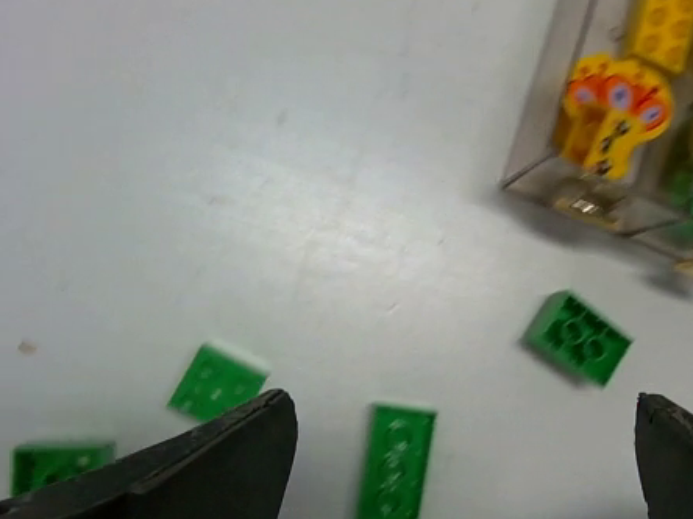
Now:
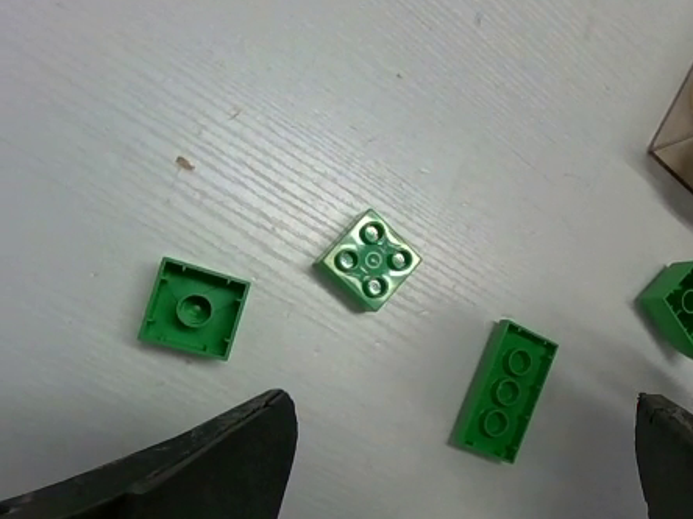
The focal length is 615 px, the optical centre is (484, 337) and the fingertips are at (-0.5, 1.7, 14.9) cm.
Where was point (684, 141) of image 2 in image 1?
[523, 175]
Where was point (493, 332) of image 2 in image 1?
[368, 416]
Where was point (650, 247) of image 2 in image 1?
[526, 282]
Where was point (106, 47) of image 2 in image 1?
out of view
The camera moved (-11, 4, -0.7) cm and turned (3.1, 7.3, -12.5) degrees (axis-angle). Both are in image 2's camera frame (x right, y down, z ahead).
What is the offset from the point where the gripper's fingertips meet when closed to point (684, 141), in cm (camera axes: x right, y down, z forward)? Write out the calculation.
Same point in image 1: (523, 175)
Lens distortion: small
Without the rotation = (523, 175) rotated by (-3.1, -7.3, 12.5) degrees = (475, 214)
Parallax in x = 475 − 684 = -209 px
Pixels from centre = 475 − 484 = -9 px
Depth = (focal length × move right − pixels from centre × move ahead) / parallax = (615 × (-11) − (-9) × (-0.7)) / (-209) = (-6765 − 6.3) / (-209) = -6771.3 / (-209) = 32.4 cm
Right of the camera = (x − centre x) × depth / focal length = (684 − 484) × 32.4 / 615 = 10.5 cm
Down from the camera = (y − centre y) × depth / focal length = (141 − 337) × 32.4 / 615 = -10.3 cm
From the fingertips = (right, down, depth) − fingertips = (10.5, -10.3, 32.4) − (-0.5, 1.7, 14.9) = (11.0, -12.0, 17.5) cm
Would closing now pinch that exact spot? no
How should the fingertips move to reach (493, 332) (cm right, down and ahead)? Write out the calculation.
Same point in image 1: (368, 416)
Lens distortion: small
Without the rotation = (368, 416) rotated by (-3.1, -7.3, 12.5) degrees = (265, 416)
Parallax in x = 265 − 493 = -228 px
Pixels from centre = 265 − 484 = -219 px
Depth = (focal length × move right − pixels from centre × move ahead) / parallax = (615 × (-11) − (-219) × (-0.7)) / (-228) = (-6765 − 153.3) / (-228) = -6918.3 / (-228) = 30.3 cm
Right of the camera = (x − centre x) × depth / focal length = (493 − 484) × 30.3 / 615 = 0.4 cm
Down from the camera = (y − centre y) × depth / focal length = (332 − 337) × 30.3 / 615 = -0.2 cm
From the fingertips = (right, down, depth) − fingertips = (0.4, -0.2, 30.3) − (-0.5, 1.7, 14.9) = (0.9, -1.9, 15.4) cm
Would closing now pinch that exact spot? no
